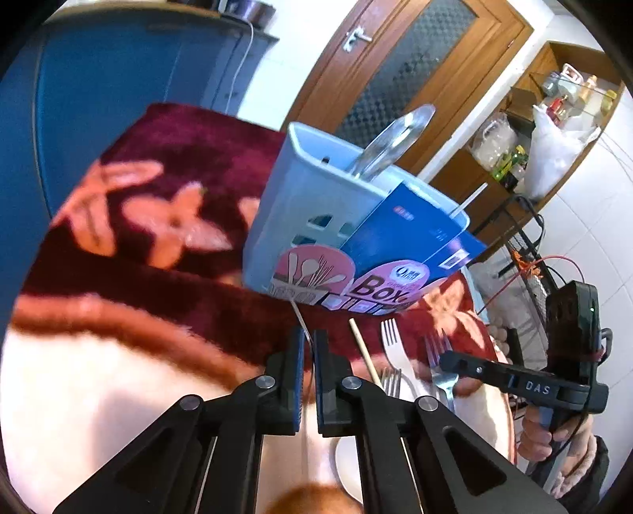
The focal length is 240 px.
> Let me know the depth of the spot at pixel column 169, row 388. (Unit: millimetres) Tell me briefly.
The range from the camera to the spot at pixel column 169, row 388 is 110 mm.
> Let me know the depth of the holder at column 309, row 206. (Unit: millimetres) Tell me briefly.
The range from the camera to the holder at column 309, row 206 is 128 mm.
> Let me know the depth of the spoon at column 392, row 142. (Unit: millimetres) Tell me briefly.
The range from the camera to the spoon at column 392, row 142 is 150 mm.
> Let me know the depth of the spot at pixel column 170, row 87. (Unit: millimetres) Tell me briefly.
The range from the camera to the spot at pixel column 170, row 87 is 509 mm.
